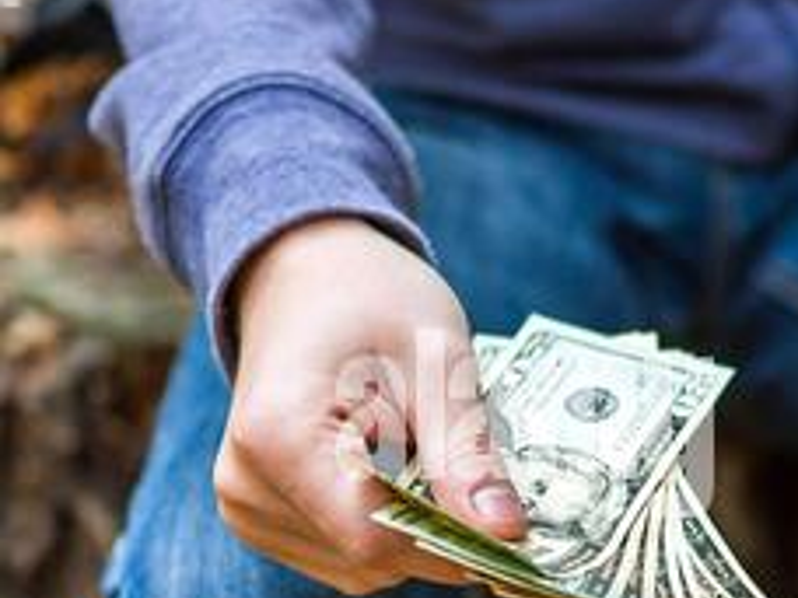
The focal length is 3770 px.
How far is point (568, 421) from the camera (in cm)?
138.3
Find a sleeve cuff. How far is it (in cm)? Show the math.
Position in the image: (278, 187)
Endpoints: (166, 239), (397, 131)
Size in the image = sqrt((397 - 166)^2 + (239 - 131)^2) = 255 px
Actual size ≈ 9.5 cm
Depth = focal length * actual size / size in the image = 3770 * 9.5 / 255 = 140.5 cm
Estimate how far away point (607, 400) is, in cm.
139.2
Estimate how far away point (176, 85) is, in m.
1.444
